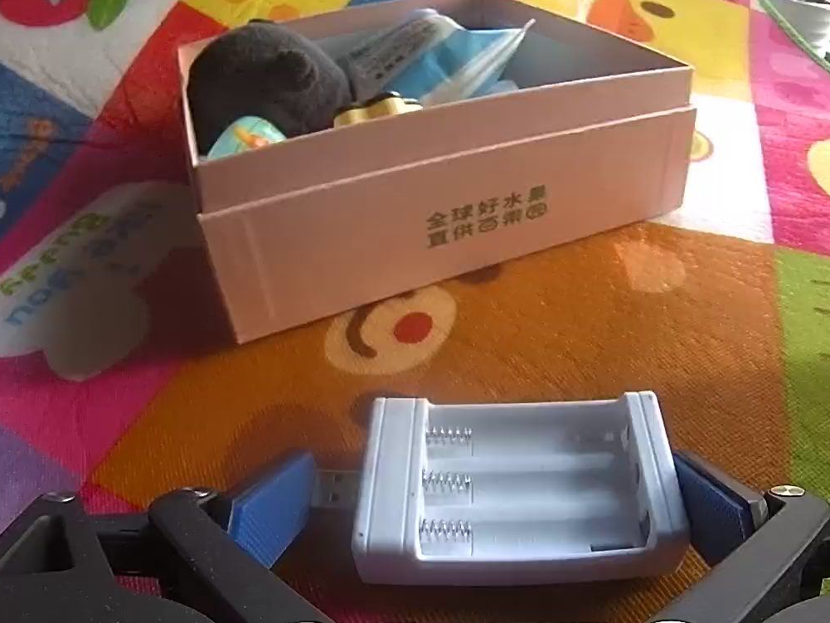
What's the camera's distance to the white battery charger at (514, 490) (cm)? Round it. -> 14 centimetres
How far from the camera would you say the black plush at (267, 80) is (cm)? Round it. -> 24 centimetres
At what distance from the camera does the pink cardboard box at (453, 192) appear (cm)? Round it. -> 21 centimetres
